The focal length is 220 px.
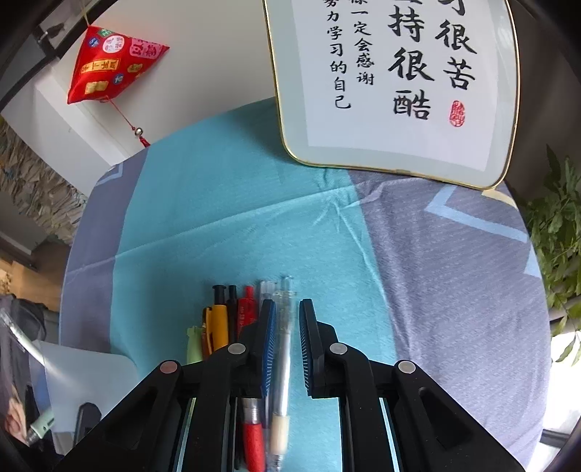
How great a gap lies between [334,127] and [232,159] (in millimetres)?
106

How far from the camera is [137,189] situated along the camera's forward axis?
0.766 feet

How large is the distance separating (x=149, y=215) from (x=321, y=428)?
0.245 metres

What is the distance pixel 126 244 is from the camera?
19.8 centimetres

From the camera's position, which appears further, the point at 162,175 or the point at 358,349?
the point at 162,175

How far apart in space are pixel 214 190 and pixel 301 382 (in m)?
0.170

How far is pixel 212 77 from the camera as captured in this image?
348mm

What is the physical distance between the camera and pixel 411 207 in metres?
0.142

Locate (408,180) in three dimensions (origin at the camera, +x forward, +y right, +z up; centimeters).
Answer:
(14.9, 9.2, 5.2)

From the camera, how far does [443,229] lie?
0.131m

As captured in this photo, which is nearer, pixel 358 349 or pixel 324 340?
pixel 324 340

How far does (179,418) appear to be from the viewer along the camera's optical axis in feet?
0.169

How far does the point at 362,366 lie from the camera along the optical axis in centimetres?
6.8

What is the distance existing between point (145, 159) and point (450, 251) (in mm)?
375

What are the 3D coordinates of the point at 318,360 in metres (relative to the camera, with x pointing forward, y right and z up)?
(0.073, 0.011, -0.041)

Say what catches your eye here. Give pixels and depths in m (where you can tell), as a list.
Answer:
- cloth-covered tabletop (254, 218): 0.168 m
- translucent cup (87, 377)
- framed calligraphy board (392, 83): 0.108 m
- clear pen (283, 348)

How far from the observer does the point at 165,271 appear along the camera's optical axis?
0.170m
